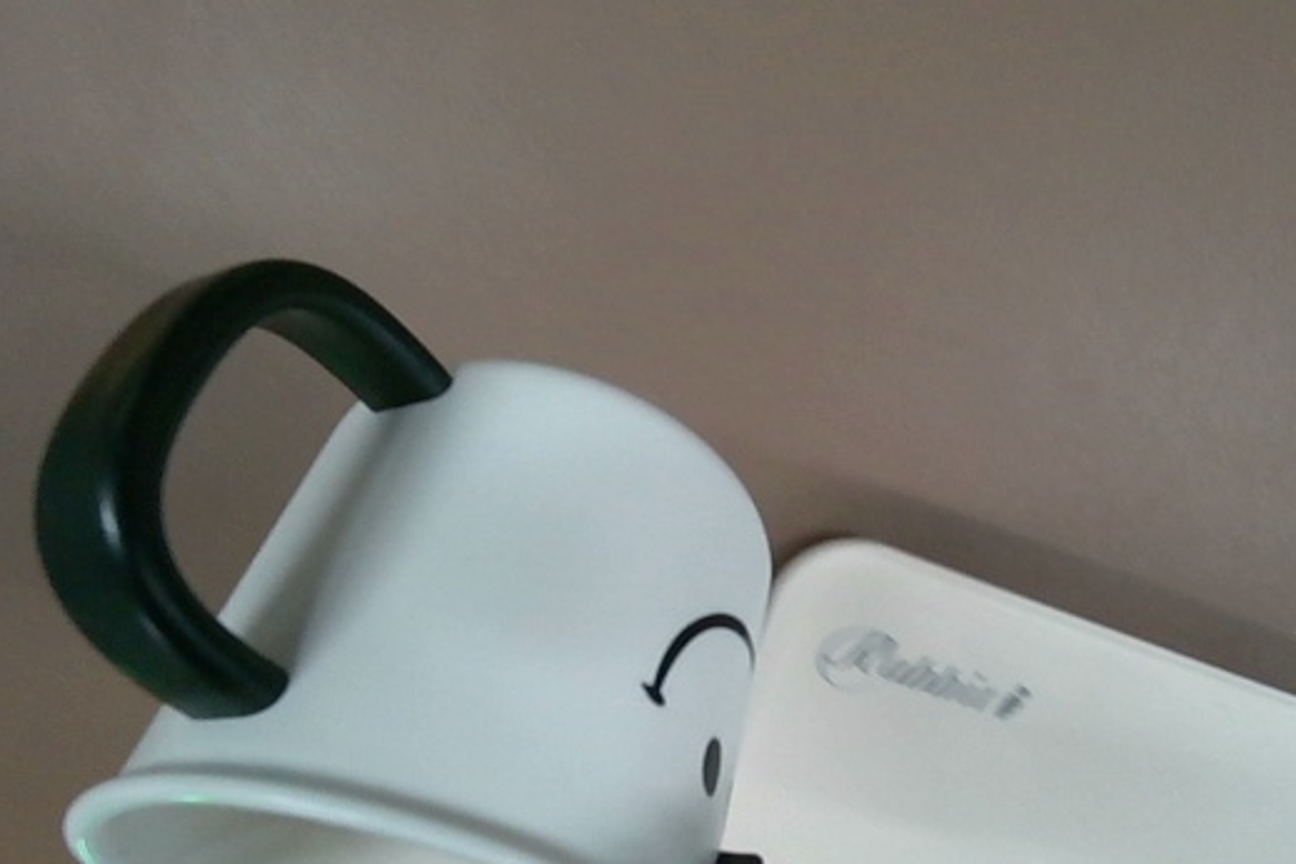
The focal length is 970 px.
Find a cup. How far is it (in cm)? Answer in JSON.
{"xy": [438, 755], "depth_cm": 11.5}
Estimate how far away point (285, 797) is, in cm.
10.9
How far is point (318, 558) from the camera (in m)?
0.129
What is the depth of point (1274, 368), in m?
0.372
